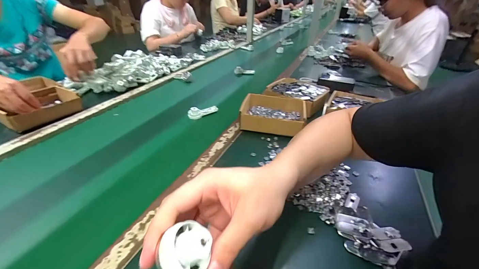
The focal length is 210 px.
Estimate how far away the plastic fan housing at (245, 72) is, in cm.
97.0
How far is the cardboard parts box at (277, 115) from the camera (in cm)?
59.0
